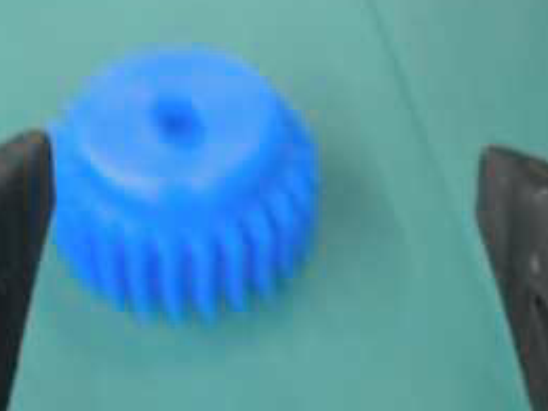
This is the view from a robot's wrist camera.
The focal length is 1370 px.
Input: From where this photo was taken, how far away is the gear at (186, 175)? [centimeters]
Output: 37.8cm
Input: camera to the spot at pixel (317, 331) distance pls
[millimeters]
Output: 393mm
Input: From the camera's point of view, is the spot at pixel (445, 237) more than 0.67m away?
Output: no
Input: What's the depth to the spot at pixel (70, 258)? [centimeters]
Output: 39.9cm
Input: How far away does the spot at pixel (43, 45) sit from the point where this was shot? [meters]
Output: 0.485m
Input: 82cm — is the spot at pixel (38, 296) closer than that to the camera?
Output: yes
